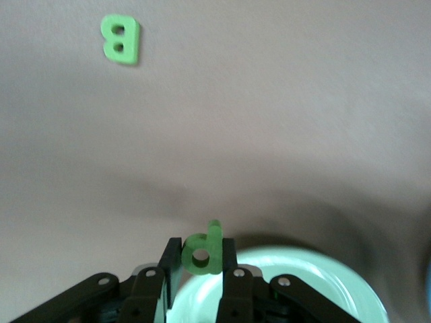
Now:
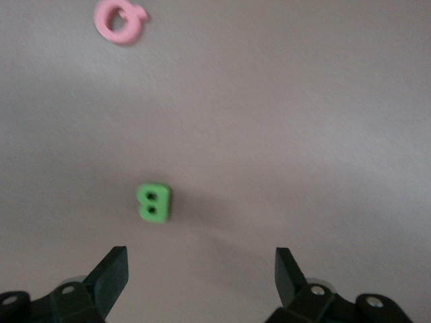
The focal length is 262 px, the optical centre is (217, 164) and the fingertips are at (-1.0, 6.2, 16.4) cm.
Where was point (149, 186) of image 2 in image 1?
[115, 16]
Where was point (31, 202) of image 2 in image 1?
out of view
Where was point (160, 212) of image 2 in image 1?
[128, 50]
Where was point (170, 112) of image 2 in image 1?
out of view
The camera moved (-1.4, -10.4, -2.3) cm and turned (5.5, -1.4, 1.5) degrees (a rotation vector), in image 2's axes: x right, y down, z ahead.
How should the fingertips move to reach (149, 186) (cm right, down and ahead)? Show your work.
Same point in image 1: (115, 16)
Lens distortion: small
With the camera's turn undone = (115, 16) rotated by (-5.5, 1.4, -1.5) degrees = (124, 51)
Shift in y = 51 - 186 = -135 px
Pixels from centre = 51 - 164 = -113 px
Depth = (focal length · move down - pixels from centre · move ahead) / shift = (262 · (-10.4) - (-113) · (-2.3)) / (-135) = (-2724.8 - 259.9) / (-135) = -2984.7 / (-135) = 22.1 cm
Right of the camera = (x - centre x) · depth / focal length = (149 - 217) · 22.1 / 262 = -5.7 cm
Down from the camera = (y - centre y) · depth / focal length = (186 - 164) · 22.1 / 262 = 1.9 cm
From the fingertips = (right, down, depth) - fingertips = (-5.7, 1.9, 22.1) - (-1.0, 6.2, 16.4) = (-4.7, -4.3, 5.7) cm
Between the fingers? no
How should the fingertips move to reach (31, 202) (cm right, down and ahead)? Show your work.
Same point in image 1: out of view, so can't triangulate
Depth by eye ≈ 23.0 cm
Right of the camera ≈ -16.6 cm
Down from the camera ≈ 3.4 cm
From the fingertips = (right, down, depth) - fingertips = (-16.6, 3.4, 23.0) - (-1.0, 6.2, 16.4) = (-15.6, -2.8, 6.6) cm
Between the fingers? no
